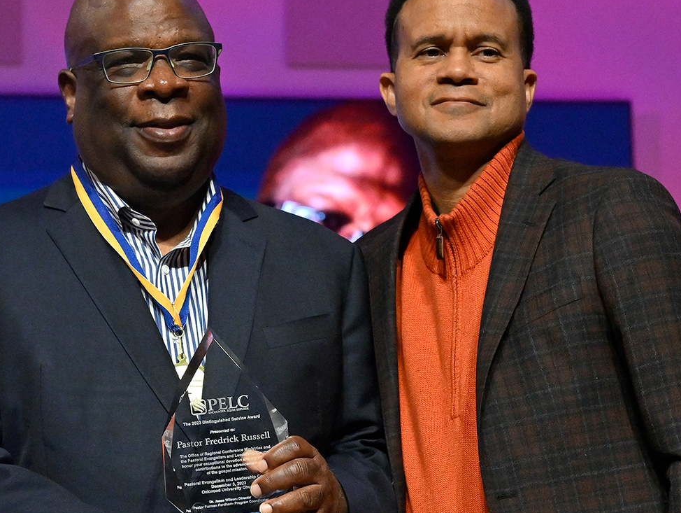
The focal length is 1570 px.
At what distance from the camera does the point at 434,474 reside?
8.04 ft

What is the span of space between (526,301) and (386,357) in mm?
261

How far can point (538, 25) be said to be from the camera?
5021 millimetres

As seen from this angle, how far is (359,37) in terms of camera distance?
4903 mm

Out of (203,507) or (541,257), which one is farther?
(541,257)

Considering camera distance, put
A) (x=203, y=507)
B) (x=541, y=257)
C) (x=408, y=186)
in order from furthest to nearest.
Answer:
(x=408, y=186)
(x=541, y=257)
(x=203, y=507)

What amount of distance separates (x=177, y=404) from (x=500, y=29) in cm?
89

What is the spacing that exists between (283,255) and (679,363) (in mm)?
635

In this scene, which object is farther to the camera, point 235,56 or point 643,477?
point 235,56

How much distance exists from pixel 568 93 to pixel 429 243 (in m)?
2.45

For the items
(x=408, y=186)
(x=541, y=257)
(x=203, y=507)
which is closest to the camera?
(x=203, y=507)

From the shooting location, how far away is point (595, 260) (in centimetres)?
243

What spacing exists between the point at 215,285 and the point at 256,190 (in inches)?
94.4

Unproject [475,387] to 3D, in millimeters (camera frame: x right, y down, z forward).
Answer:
(209, 204, 2442)

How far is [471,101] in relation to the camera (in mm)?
2547

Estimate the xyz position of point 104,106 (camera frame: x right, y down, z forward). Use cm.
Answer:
(-36, -23, 241)

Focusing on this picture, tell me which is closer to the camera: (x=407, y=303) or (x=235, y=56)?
(x=407, y=303)

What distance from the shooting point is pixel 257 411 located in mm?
2123

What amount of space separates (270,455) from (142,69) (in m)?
0.66

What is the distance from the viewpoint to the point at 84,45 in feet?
8.08

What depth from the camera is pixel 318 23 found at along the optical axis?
4905 mm

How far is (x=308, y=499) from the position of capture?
6.98 ft

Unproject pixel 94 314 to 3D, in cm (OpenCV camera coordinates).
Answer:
(-37, 9, 233)
